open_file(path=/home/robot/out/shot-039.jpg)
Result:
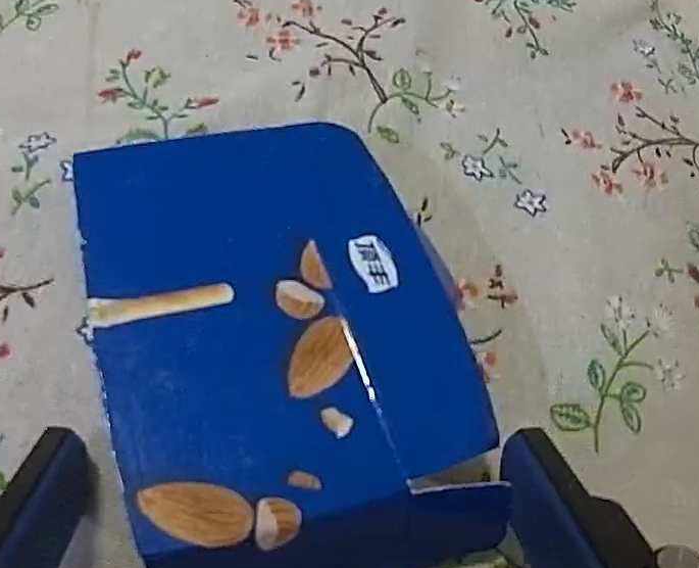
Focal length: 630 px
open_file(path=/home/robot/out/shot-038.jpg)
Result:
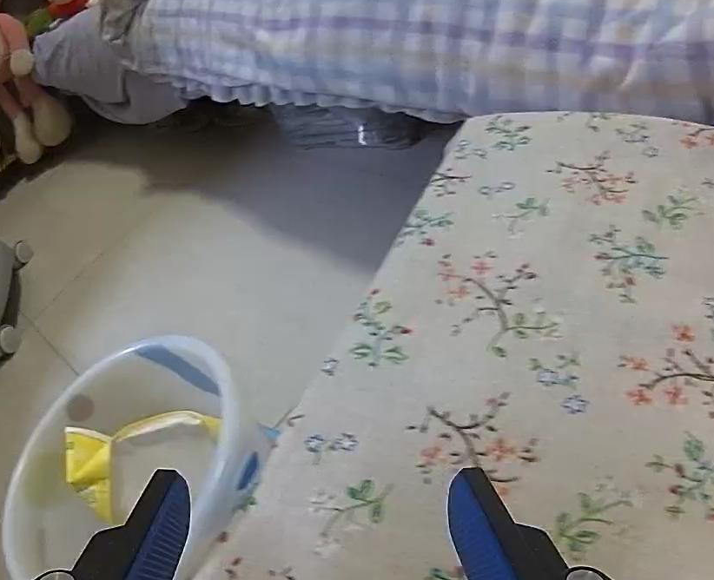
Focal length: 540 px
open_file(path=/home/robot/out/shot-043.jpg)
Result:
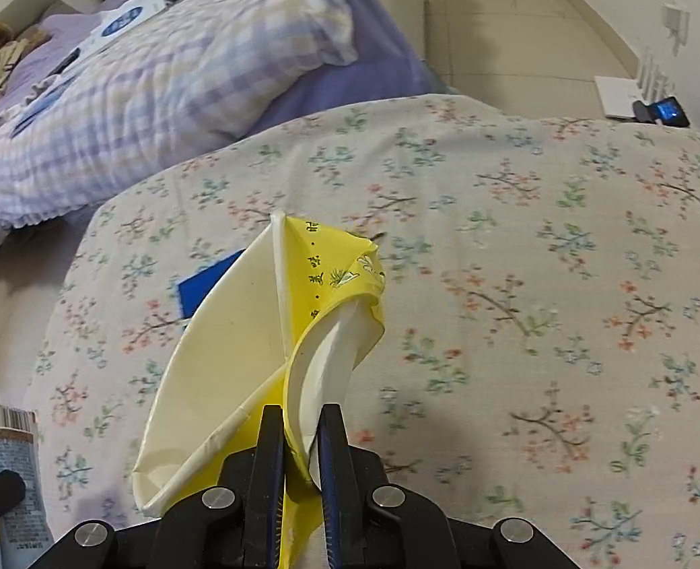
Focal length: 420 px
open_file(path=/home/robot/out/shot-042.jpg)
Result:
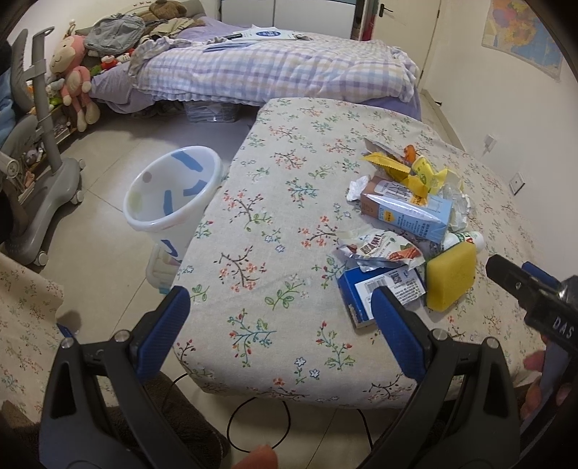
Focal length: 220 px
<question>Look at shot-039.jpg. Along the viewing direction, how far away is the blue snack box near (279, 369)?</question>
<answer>Approximately 11cm.</answer>
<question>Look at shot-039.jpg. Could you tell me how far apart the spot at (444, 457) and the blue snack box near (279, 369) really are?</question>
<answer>Approximately 3cm.</answer>
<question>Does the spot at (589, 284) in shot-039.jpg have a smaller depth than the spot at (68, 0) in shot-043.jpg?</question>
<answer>Yes.</answer>
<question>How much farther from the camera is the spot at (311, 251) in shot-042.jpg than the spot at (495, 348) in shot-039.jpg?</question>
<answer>11cm.</answer>
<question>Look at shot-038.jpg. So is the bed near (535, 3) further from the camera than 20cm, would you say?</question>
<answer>Yes.</answer>
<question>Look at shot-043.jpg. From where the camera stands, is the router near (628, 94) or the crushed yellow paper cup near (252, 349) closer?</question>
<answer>The crushed yellow paper cup.</answer>
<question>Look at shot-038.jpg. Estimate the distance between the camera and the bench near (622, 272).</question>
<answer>Approximately 26cm.</answer>
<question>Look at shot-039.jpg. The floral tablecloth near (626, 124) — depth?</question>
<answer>Approximately 19cm.</answer>
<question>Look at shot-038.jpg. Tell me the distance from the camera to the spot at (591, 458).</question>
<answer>Approximately 20cm.</answer>
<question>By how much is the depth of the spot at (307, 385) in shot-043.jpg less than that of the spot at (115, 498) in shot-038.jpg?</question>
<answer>13cm.</answer>
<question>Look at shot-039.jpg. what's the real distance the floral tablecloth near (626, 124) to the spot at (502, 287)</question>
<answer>Approximately 9cm.</answer>
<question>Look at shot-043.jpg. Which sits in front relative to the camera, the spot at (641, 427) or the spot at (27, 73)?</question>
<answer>The spot at (641, 427).</answer>
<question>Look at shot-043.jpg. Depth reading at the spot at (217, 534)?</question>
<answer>Approximately 7cm.</answer>
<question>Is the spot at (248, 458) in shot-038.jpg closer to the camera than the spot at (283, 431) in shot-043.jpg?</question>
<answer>No.</answer>
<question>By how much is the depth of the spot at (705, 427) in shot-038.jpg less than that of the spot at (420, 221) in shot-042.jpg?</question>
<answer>3cm.</answer>
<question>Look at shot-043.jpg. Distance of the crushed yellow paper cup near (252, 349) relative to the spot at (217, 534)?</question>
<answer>Approximately 7cm.</answer>
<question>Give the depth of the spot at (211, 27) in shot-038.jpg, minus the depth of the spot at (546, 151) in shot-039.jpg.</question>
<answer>53cm.</answer>
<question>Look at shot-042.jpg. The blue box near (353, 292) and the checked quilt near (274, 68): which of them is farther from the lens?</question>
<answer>The checked quilt.</answer>
